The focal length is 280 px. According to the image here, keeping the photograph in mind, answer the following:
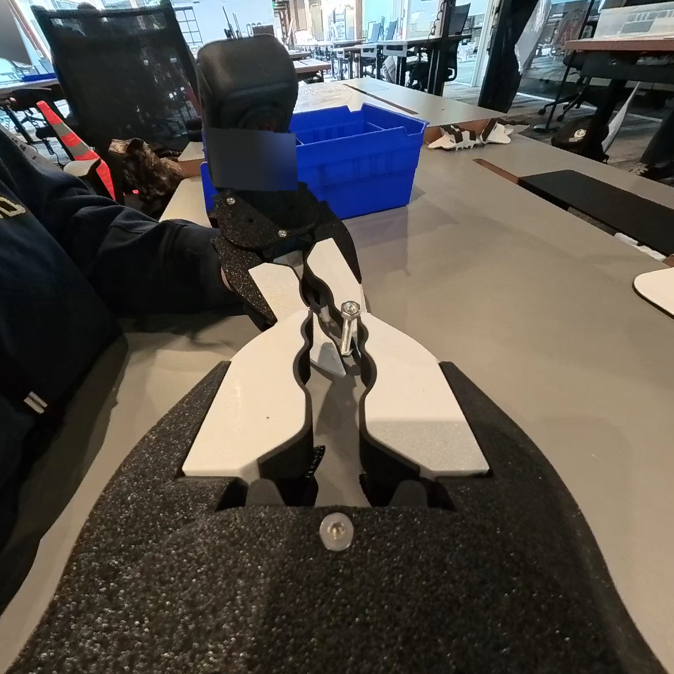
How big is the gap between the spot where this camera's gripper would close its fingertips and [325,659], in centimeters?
11.8

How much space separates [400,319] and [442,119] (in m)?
0.683

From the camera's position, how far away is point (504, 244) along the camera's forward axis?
0.339 meters

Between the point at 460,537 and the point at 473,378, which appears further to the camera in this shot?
the point at 473,378

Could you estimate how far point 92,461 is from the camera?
0.191m

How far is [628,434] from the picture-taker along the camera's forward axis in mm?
177

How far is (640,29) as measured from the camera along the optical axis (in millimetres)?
1337

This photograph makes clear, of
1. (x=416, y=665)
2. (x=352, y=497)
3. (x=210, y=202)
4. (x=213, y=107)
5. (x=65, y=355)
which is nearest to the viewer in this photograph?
(x=416, y=665)

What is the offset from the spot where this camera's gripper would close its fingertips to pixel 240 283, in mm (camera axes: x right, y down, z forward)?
(-62, -25, 39)

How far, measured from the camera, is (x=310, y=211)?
202 millimetres

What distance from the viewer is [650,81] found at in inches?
50.45

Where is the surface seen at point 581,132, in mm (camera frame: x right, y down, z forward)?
(1670, -1395, 1929)

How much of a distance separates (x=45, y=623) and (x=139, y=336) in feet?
0.911

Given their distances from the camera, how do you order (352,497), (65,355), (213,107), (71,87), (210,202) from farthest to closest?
(71,87) > (210,202) > (65,355) > (352,497) > (213,107)

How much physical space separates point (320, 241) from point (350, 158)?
0.214m

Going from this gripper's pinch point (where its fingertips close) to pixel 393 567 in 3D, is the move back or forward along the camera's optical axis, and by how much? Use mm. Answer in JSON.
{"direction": "back", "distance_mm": 99}

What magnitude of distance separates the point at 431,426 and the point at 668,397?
0.235 meters

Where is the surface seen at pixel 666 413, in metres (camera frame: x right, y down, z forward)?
(0.215, 0.050, 0.184)

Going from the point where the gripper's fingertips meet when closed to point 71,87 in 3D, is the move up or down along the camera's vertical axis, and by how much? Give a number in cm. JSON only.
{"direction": "up", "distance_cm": 86.2}

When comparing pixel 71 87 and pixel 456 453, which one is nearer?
pixel 456 453

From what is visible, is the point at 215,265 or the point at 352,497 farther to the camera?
the point at 215,265

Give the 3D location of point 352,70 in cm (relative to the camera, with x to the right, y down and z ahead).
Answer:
(25.9, -431.6, 457.7)

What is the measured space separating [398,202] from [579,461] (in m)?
0.377

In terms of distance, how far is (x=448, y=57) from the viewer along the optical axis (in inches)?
131.87

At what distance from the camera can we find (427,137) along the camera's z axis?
2.120ft

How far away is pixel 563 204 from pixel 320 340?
0.452 meters

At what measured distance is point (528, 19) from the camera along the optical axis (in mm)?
2336
